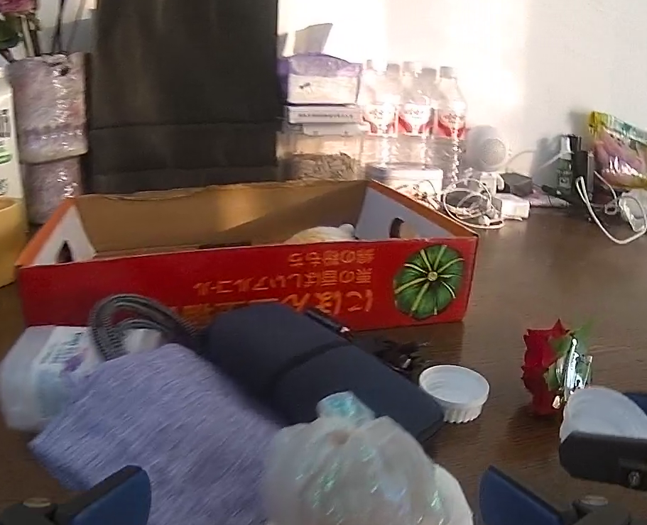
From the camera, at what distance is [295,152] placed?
726mm

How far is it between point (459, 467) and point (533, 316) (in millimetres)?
223

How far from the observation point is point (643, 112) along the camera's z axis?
0.950 metres

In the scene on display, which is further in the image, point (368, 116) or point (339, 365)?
point (368, 116)

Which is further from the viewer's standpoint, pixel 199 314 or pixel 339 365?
pixel 199 314

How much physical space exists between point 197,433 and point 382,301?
0.207 metres

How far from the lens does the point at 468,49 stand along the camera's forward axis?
83.8 cm

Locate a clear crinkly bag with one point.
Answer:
[356, 492]

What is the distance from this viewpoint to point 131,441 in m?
0.181

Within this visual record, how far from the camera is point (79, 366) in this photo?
24.4cm

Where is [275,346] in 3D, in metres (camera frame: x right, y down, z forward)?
(-0.026, 0.044, 0.278)

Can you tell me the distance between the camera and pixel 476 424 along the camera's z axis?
0.920 ft

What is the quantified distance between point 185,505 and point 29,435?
0.462 ft

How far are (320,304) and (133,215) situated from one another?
0.861 feet

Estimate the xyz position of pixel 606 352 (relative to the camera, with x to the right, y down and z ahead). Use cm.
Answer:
(22.2, 6.4, 37.0)

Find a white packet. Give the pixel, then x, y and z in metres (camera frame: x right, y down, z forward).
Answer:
(36, 371), at (-0.146, 0.051, 0.237)

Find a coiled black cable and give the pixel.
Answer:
[136, 318]

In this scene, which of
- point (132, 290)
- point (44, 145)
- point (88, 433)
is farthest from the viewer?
point (44, 145)

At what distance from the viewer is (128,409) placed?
0.192m

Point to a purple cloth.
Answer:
(164,428)

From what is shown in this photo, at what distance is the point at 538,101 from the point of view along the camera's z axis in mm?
897

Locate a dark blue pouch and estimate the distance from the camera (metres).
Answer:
(320, 364), 0.268 metres
